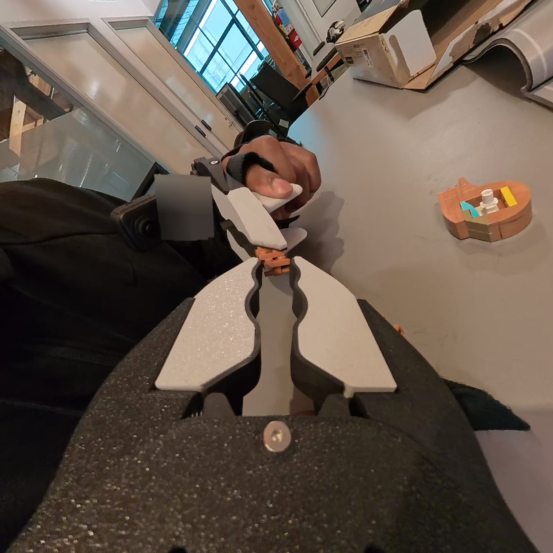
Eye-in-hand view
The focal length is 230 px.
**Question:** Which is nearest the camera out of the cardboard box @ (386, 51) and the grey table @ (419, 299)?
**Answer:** The grey table

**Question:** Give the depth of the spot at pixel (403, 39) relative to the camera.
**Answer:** About 0.284 m

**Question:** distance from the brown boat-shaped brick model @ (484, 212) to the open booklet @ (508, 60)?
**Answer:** About 0.194 m

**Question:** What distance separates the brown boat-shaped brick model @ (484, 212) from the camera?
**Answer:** About 0.139 m

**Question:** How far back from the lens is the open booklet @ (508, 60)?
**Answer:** About 0.211 m

